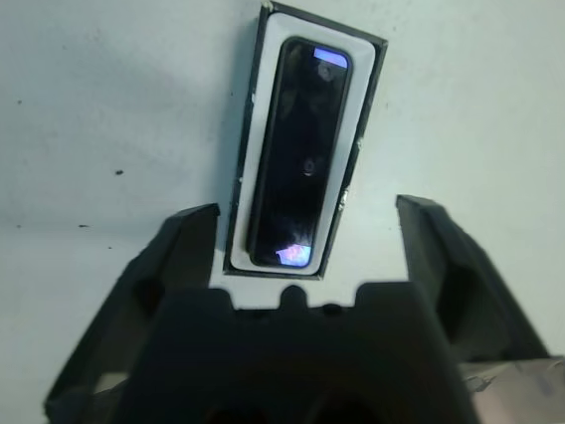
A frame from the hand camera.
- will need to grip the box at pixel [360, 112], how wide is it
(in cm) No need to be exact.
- Roughly 5 cm
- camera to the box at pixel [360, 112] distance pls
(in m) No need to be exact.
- Roughly 0.12 m
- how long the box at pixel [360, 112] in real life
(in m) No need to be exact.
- Roughly 0.11 m
